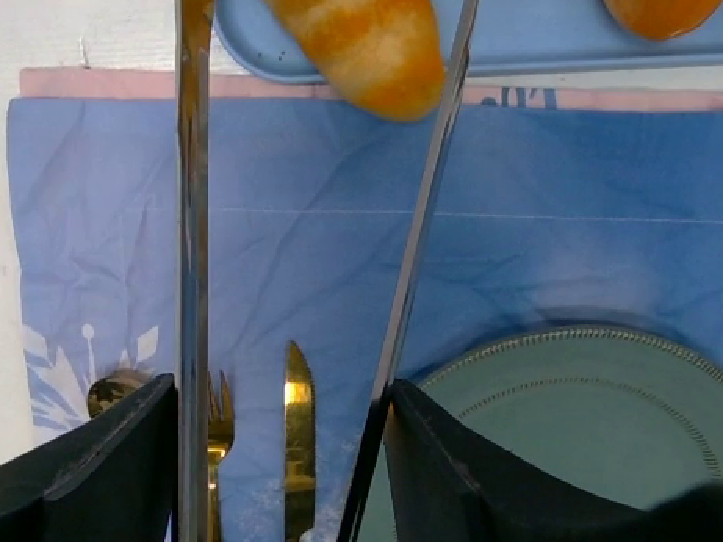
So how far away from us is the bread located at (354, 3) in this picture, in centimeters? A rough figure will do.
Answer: The camera is 23 centimetres from the bread located at (354, 3).
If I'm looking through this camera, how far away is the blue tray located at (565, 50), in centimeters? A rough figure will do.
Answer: The depth is 28 centimetres.
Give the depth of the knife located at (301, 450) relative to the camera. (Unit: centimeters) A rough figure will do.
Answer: It's 31 centimetres away.
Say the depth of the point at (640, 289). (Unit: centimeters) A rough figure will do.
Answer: Maybe 30 centimetres.
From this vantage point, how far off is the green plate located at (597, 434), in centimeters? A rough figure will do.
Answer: About 31 centimetres from the camera.
